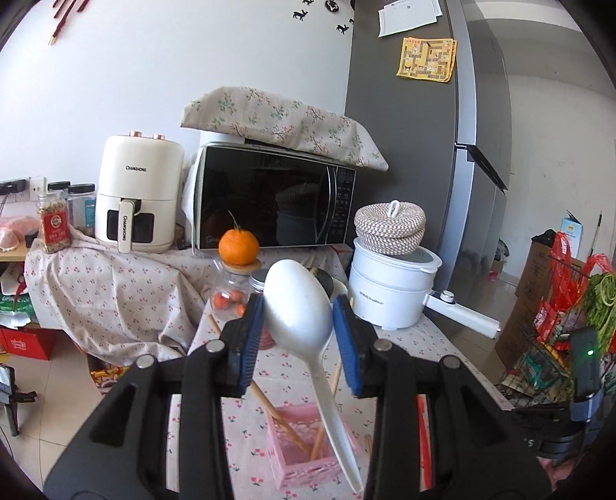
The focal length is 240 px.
Operator: Of the two, pixel (219, 380) and pixel (262, 101), which one is farther back? Reply in plain English.
Robot: Between pixel (219, 380) and pixel (262, 101), the object deeper in the scene is pixel (262, 101).
Operator: Quick one: depth of pixel (166, 330)? Roughly is fine. Reply in plain English.
Robot: The depth of pixel (166, 330) is 50 centimeters.
Operator: How far does the camera sit from pixel (149, 284)? Roughly is fine. Reply in plain English.
Robot: Along the camera's viewing axis, pixel (149, 284) is 46 centimeters out.
Operator: What's the camera's distance to pixel (242, 206)? Roughly is fine. Reply in plain English.
Robot: The camera sees pixel (242, 206) at a depth of 55 centimeters.
Operator: From the camera, how far is pixel (391, 361)? Roughly is fine. Reply in plain English.
Robot: The range from the camera to pixel (391, 361) is 7 centimeters.
Operator: How far back from the lens is pixel (119, 355)? Roughly is fine. Reply in plain English.
Robot: Seen from the camera, pixel (119, 355) lies at a depth of 43 centimeters.
